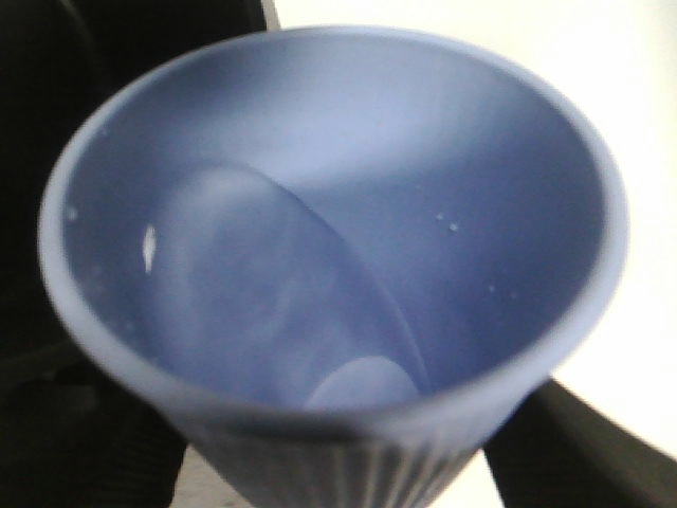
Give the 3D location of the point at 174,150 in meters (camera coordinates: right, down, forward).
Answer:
(-0.034, -0.019, 0.106)

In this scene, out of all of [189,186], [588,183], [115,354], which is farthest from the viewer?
[189,186]

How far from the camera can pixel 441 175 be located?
119 mm

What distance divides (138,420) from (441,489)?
0.06m

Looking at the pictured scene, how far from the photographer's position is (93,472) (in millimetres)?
76

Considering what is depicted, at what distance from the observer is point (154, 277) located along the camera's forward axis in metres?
0.11

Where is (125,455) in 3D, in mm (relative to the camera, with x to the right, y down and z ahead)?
(-35, 34, 84)

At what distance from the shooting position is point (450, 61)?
4.09 inches

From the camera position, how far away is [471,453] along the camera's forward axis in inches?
3.49

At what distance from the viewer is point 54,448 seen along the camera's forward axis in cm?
7.7

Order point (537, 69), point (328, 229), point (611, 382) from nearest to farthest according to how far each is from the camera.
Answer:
point (328, 229) → point (537, 69) → point (611, 382)

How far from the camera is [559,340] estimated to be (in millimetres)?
63

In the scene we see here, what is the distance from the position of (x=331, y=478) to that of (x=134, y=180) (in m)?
0.06

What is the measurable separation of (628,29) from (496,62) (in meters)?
0.24

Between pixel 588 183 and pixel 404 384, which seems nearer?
pixel 588 183

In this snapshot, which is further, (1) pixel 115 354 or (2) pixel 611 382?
(2) pixel 611 382

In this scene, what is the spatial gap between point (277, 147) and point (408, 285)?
55 mm

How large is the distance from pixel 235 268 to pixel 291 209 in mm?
21

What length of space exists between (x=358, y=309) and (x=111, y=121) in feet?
0.29

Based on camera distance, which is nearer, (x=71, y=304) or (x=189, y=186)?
(x=71, y=304)

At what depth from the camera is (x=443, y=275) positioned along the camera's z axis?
135mm

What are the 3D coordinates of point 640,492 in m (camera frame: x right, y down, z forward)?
(0.039, 0.033, 0.068)

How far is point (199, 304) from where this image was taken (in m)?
0.12
